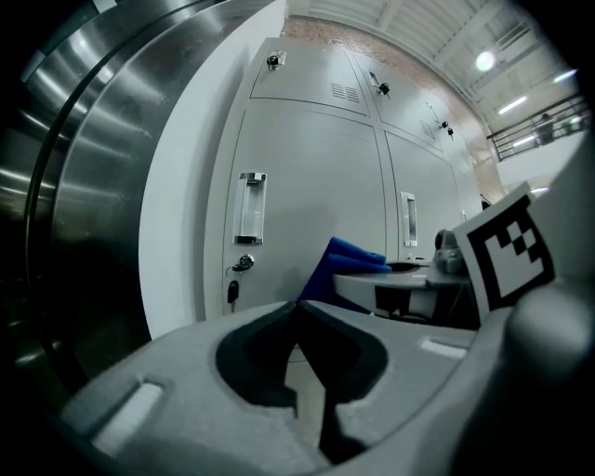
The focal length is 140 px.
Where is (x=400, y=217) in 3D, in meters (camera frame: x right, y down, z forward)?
(0.191, -0.036, 0.228)

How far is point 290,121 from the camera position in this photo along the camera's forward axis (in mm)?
209

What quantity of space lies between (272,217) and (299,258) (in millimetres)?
71

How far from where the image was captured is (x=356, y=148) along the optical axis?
22.3 centimetres

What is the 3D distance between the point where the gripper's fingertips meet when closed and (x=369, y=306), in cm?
5.4

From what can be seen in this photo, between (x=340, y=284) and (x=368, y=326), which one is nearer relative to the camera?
(x=368, y=326)

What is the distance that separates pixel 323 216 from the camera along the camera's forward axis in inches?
8.13

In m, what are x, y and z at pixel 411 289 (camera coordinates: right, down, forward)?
(0.080, 0.038, 0.079)

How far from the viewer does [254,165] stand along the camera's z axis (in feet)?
0.65

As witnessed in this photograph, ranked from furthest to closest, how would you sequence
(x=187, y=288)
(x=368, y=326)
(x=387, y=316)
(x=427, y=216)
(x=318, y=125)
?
1. (x=427, y=216)
2. (x=318, y=125)
3. (x=187, y=288)
4. (x=387, y=316)
5. (x=368, y=326)

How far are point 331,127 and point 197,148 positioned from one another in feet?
0.79

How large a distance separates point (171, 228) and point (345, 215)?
0.26 metres

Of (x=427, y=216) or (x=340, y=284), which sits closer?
(x=340, y=284)

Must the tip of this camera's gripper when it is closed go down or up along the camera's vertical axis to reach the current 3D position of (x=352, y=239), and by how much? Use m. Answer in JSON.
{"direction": "up", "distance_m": 0.048}

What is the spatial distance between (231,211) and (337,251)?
154 millimetres

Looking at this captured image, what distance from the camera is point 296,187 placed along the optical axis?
0.20 metres

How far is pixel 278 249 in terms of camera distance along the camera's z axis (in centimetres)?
19.5

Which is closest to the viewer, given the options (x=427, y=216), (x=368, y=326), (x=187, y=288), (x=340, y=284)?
(x=368, y=326)

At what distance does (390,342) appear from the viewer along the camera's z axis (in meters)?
0.05

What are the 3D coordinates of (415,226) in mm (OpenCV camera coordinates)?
(234, -20, 233)

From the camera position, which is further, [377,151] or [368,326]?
[377,151]

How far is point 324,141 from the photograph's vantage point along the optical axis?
0.21 meters

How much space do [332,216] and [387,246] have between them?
11.5 cm

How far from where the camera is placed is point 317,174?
0.21 meters

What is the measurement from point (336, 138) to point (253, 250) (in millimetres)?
239

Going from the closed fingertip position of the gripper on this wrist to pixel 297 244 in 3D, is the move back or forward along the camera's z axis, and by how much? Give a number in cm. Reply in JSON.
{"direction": "forward", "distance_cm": 8.9}

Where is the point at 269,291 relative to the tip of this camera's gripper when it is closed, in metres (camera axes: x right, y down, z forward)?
(-0.049, 0.026, 0.080)
